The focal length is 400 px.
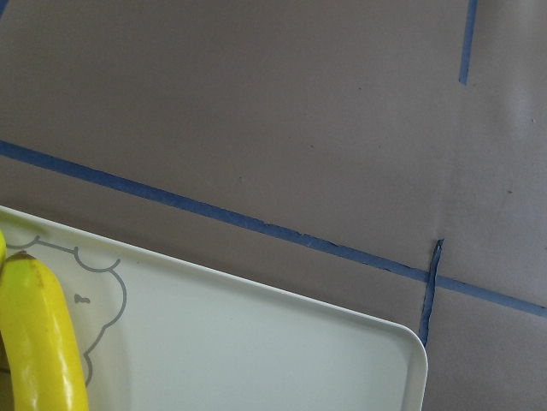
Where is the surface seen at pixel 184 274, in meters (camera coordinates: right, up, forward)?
(-0.067, -0.050, 0.299)

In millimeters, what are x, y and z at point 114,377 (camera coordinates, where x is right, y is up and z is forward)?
(-110, -117, 275)

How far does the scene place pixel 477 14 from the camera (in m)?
0.436

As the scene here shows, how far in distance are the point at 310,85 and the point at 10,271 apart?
0.271m

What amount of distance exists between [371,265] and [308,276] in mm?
61

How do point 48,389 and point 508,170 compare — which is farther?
point 508,170

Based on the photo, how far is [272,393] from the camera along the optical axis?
0.305 meters

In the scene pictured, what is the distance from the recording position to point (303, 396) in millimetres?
312

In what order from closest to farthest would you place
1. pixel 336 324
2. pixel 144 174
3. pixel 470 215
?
pixel 144 174
pixel 336 324
pixel 470 215

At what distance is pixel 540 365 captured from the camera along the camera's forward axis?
0.391 m

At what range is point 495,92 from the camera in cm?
42.6

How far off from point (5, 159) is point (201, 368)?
0.203m

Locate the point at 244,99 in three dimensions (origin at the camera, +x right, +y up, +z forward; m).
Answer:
(-0.025, 0.091, 0.337)

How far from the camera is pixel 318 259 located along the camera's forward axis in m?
0.336

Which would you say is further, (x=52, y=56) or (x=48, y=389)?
(x=52, y=56)

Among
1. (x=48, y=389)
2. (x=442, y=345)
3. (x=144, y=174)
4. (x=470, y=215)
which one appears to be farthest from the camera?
(x=470, y=215)

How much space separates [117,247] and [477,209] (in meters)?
0.334

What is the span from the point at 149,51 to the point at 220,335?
9.03 inches

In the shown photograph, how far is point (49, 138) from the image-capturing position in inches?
11.28

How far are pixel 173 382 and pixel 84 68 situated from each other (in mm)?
242

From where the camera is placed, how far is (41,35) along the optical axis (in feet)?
0.968

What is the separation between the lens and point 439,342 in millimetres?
360
